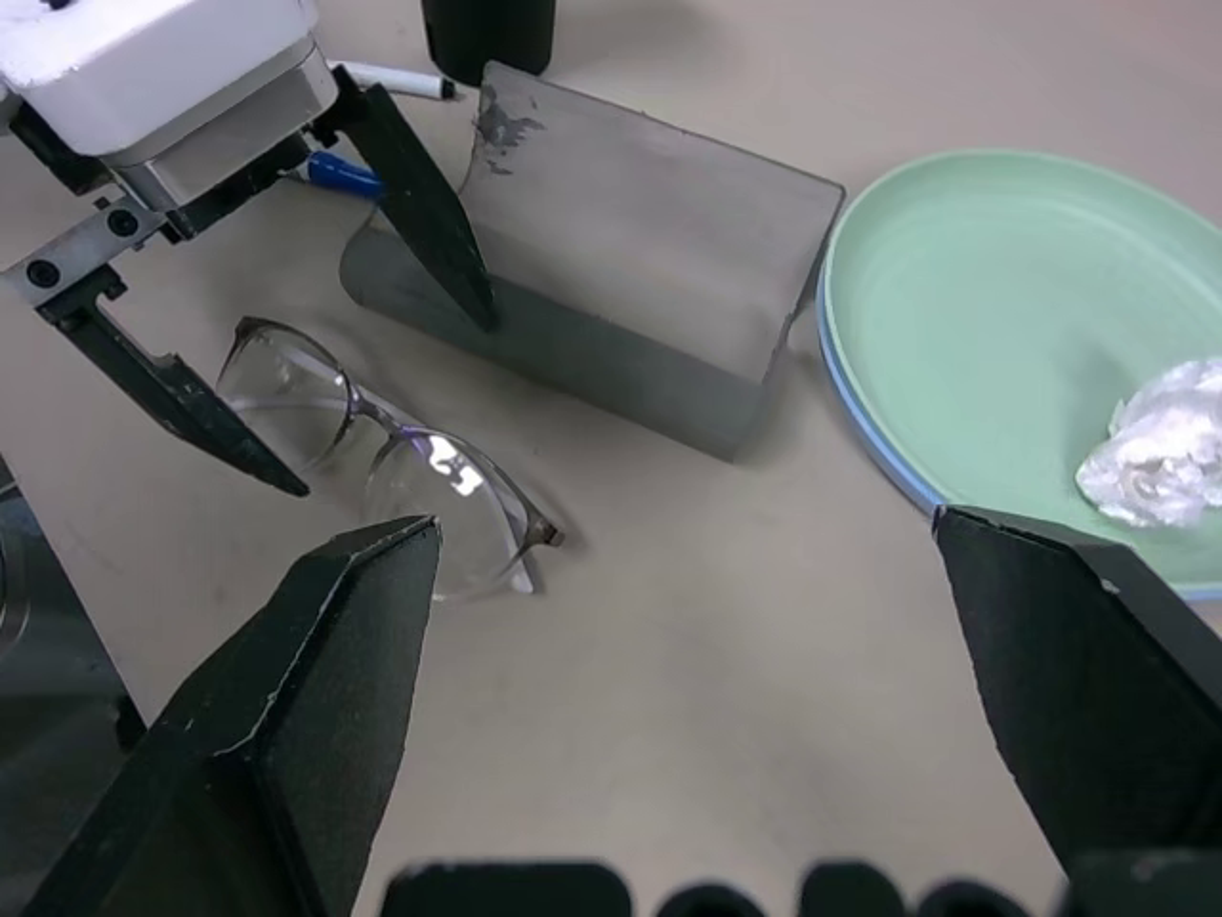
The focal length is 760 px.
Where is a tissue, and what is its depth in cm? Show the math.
Location: (1156, 459)
Endpoints: (1148, 383), (1148, 526)
Span in pixels = 526 - 383 = 143 px
Real span ~ 4.3 cm
Distance = focal length * real span / span in pixels = 760 * 4.3 / 143 = 22.9 cm
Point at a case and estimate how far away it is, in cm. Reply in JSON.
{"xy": [632, 279], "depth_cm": 25.3}
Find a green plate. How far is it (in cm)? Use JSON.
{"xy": [993, 327], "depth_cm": 27.4}
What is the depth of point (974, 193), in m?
0.286
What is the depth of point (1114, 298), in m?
0.284
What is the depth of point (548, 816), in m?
0.192
